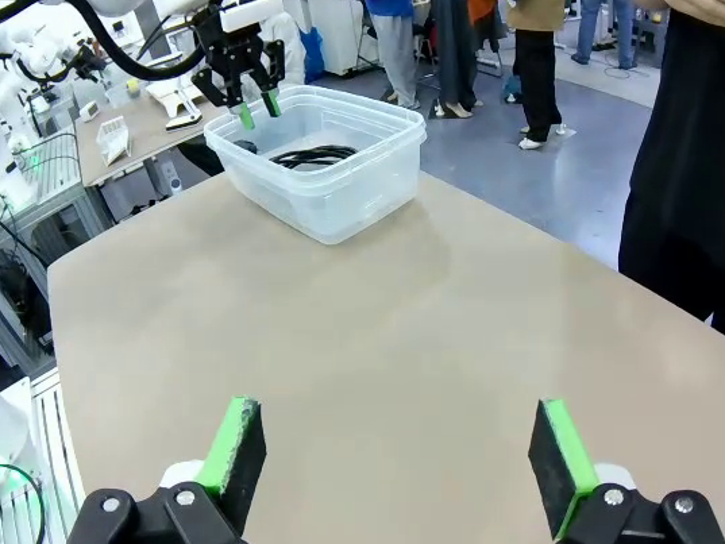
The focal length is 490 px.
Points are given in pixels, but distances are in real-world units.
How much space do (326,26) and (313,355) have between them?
4.328 metres

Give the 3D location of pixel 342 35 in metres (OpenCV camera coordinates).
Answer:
(-0.200, -2.178, 4.143)

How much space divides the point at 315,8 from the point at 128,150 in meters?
3.120

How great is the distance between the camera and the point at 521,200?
2.281 m

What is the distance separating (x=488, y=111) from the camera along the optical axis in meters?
3.196

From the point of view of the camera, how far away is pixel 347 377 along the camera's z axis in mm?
462

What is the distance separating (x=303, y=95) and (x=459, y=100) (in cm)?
262.0

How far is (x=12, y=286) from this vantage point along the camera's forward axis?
6.085 ft

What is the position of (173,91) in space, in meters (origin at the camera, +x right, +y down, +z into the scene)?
(-0.880, -0.837, 2.043)

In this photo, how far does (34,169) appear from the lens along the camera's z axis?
1741mm

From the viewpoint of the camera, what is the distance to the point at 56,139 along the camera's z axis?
79.88 inches

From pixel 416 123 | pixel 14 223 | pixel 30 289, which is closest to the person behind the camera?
pixel 416 123

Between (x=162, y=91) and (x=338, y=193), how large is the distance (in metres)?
1.917

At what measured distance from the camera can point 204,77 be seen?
22.99 inches

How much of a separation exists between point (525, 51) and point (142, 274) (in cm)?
248.2

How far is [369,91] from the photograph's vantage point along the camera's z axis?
4.022 m

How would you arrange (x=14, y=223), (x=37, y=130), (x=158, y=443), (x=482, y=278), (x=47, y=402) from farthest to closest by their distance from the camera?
(x=37, y=130), (x=14, y=223), (x=47, y=402), (x=482, y=278), (x=158, y=443)

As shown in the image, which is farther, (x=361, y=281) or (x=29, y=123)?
(x=29, y=123)

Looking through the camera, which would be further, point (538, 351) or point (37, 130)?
point (37, 130)

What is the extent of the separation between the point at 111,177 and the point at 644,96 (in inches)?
139.21

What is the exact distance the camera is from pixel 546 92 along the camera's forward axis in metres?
2.534

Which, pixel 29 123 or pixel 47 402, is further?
pixel 29 123

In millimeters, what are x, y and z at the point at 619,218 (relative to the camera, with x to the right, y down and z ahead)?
(1190, -255, 2046)
